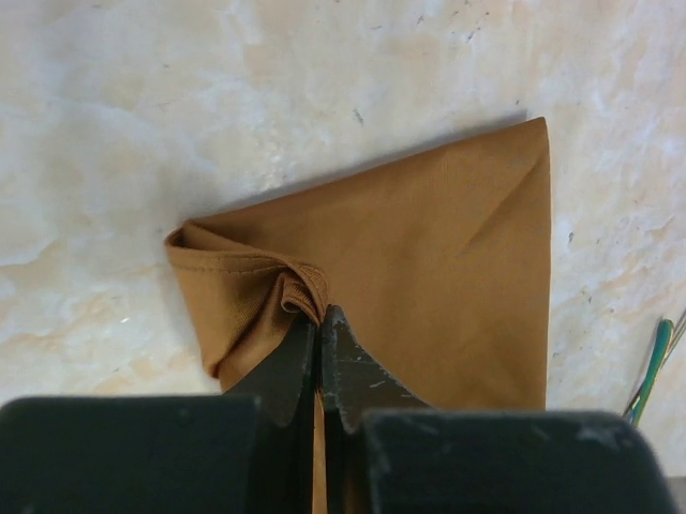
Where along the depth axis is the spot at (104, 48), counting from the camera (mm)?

138 mm

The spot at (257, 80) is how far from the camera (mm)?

162 mm

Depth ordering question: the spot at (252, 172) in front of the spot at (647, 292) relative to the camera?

yep

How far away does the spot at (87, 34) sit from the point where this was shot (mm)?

135 mm

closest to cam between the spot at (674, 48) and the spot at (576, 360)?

the spot at (674, 48)

